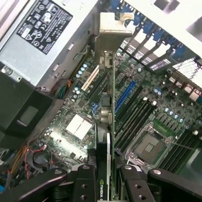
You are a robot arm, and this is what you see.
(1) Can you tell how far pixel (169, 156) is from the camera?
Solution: 38 centimetres
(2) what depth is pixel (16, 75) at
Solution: 22 centimetres
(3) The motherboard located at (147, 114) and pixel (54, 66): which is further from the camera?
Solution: the motherboard located at (147, 114)
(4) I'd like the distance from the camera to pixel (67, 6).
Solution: 22 centimetres
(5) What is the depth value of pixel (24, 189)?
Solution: 8 centimetres
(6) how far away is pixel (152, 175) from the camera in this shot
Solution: 9 centimetres
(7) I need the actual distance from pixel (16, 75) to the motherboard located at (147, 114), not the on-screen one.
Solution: 27 centimetres
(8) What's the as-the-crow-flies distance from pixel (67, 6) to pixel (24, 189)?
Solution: 22 centimetres
